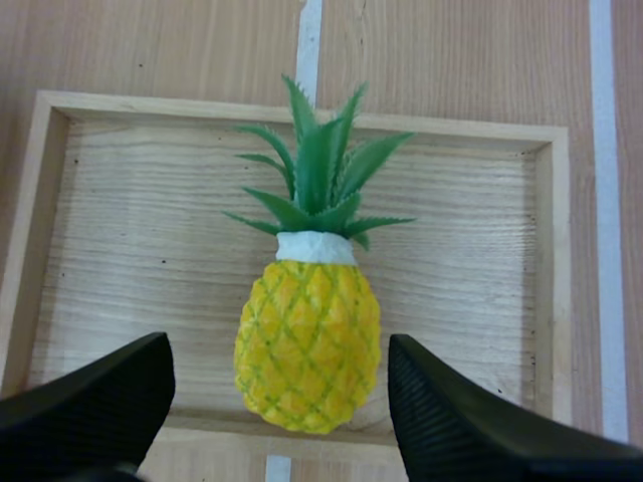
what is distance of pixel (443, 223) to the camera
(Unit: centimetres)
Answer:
20 cm
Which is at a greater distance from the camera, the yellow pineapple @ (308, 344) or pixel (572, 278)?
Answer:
Pixel (572, 278)
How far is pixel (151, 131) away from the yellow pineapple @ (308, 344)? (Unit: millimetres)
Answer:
144 mm
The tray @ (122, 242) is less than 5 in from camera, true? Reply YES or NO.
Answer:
NO
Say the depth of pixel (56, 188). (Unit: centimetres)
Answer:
20 cm
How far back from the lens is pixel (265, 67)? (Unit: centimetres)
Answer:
22 cm
